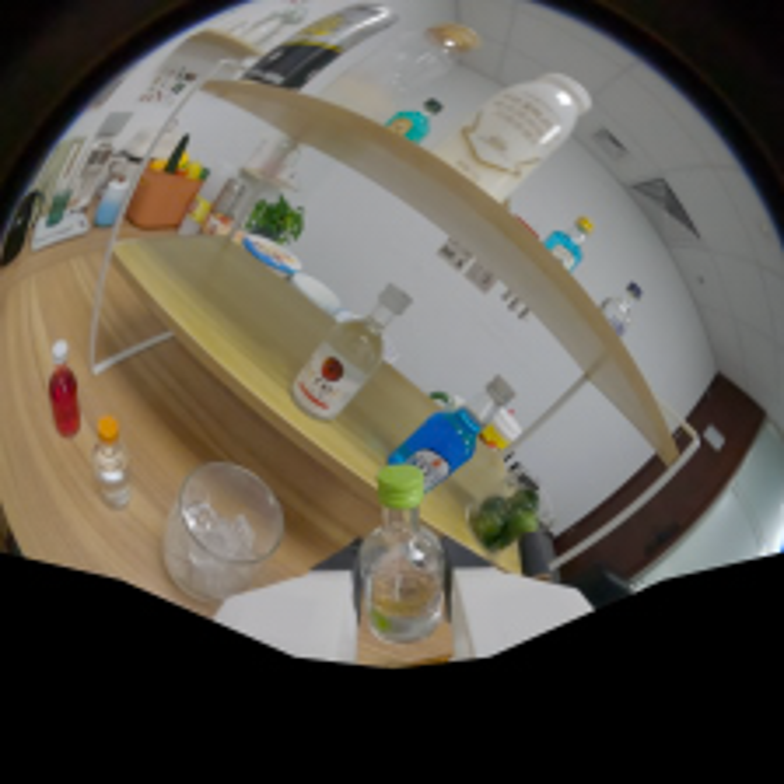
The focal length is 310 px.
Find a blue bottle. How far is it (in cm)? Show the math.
Position in the image: (446, 442)
Endpoints: (438, 413), (475, 450)
Size in pixels = sqrt((475 - 438)**2 + (450 - 413)**2) = 52 px
Real size ~ 3.5 cm
Depth = focal length * real size / size in pixels = 310 * 3.5 / 52 = 20.9 cm
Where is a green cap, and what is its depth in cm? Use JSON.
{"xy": [397, 484], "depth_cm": 9.2}
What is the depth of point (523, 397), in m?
2.025
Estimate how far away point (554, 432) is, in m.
2.089
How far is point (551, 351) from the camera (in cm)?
186.9
